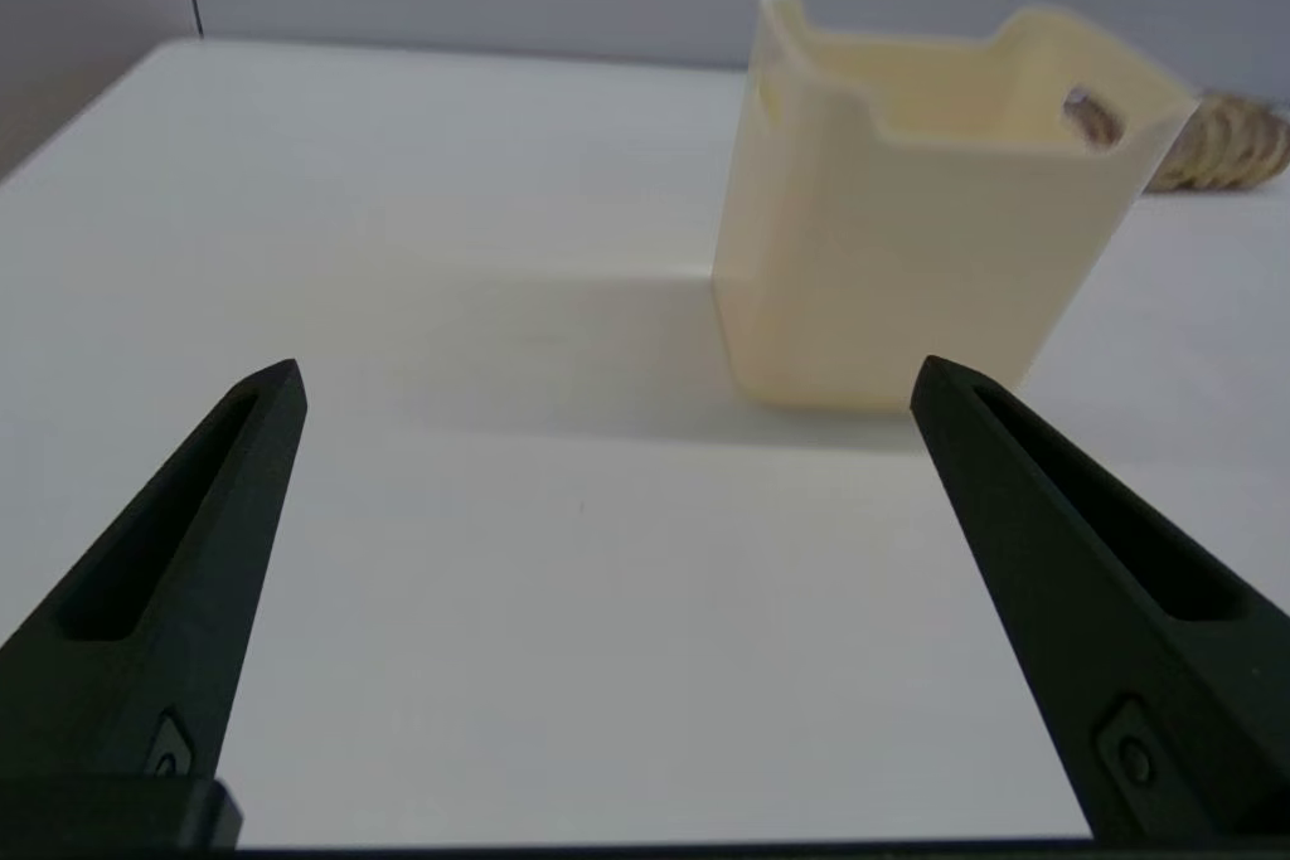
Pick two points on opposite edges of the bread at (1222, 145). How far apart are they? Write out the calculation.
Physical size ~ 5.6 cm
Endpoints: (1221, 92), (1224, 190)
Apparent size = sqrt((1224 - 1221)**2 + (190 - 92)**2) = 98 px
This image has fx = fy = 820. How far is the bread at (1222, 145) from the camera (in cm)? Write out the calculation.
Distance = focal length * physical size / apparent size = 820 * 5.6 / 98 = 46.9 cm
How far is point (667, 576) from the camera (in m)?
0.252
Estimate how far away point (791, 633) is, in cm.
23.8
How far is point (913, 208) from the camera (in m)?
0.253
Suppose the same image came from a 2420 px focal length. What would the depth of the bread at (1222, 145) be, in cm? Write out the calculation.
Distance = focal length * physical size / apparent size = 2420 * 5.6 / 98 = 138.3 cm
